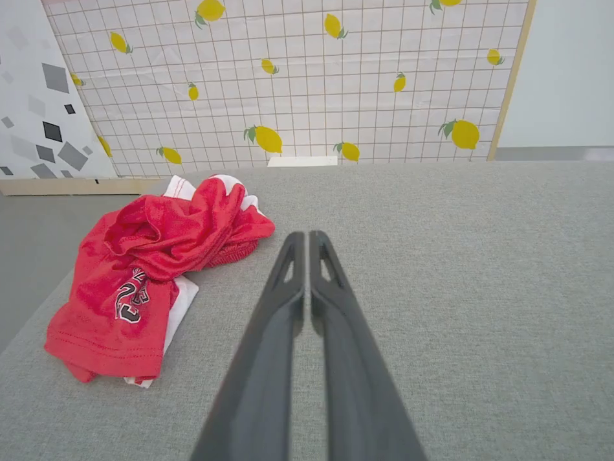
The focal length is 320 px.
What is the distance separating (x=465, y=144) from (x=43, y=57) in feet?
4.14

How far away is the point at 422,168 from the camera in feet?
1.51

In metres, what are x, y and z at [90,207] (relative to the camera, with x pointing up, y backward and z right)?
(0.085, -1.117, -0.799)

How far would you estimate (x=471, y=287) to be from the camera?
10.79 inches

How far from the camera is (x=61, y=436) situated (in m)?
0.21

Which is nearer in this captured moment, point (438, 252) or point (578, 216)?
point (438, 252)

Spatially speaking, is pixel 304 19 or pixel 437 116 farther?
pixel 437 116

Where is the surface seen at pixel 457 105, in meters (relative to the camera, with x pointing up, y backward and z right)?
(0.346, -0.870, 0.415)

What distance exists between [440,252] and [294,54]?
72.0 cm

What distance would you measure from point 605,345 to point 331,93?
0.81m

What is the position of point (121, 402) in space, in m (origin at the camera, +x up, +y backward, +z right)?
(-0.125, -0.224, -0.135)

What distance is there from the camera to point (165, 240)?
274 millimetres

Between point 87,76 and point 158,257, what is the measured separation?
36.43 inches

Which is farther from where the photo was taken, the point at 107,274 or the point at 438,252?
the point at 438,252

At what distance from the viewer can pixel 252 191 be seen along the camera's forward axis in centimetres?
42.9

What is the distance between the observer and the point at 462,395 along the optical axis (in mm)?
213

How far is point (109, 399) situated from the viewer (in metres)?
0.23

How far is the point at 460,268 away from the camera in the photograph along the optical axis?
0.953ft

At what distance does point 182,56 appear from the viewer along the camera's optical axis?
0.83 meters

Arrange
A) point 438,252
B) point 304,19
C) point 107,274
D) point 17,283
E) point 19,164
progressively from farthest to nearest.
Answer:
point 19,164 → point 17,283 → point 304,19 → point 438,252 → point 107,274

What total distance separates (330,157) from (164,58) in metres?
0.55

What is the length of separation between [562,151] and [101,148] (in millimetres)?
1598

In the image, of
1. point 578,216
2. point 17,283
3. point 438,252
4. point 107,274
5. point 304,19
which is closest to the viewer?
point 107,274
